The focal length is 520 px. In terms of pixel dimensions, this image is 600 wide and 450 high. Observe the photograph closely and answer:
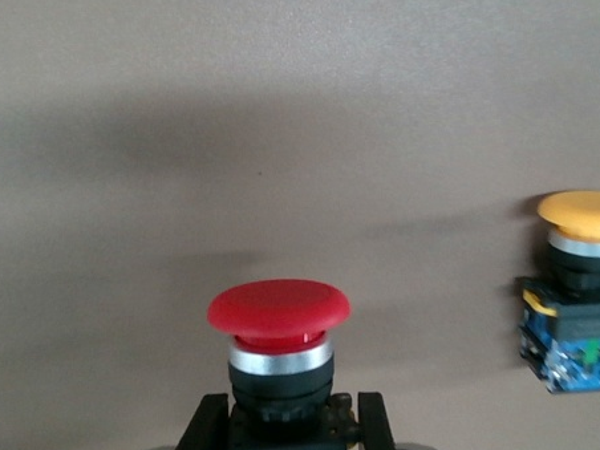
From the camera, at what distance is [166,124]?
19.1cm

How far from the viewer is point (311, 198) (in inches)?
7.86

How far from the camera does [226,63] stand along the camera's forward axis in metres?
0.186

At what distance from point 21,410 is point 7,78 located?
0.442 ft

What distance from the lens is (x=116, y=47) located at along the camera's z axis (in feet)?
0.604

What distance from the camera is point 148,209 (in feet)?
0.654

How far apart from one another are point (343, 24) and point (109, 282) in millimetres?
133

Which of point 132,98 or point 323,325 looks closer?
point 323,325

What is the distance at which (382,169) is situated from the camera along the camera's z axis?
0.647 feet

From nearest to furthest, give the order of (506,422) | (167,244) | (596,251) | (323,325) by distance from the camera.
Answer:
(323,325) < (596,251) < (167,244) < (506,422)

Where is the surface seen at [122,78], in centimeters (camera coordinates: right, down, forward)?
(-6.3, -5.2, 18.7)

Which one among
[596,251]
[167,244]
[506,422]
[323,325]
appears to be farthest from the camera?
[506,422]

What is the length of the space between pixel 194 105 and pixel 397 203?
0.279 feet

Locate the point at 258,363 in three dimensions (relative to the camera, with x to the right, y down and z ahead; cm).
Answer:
(-1.1, 3.6, 13.3)

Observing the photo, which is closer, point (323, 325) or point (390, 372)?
point (323, 325)

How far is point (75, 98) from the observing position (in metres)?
0.188

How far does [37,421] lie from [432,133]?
0.663ft

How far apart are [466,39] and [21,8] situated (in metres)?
0.156

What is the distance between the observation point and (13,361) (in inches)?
8.41

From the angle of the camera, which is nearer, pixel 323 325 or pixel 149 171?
pixel 323 325

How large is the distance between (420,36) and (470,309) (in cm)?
11.2

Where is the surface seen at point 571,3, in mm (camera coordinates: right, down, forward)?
(99, -81, 183)

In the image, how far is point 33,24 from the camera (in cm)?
18.2
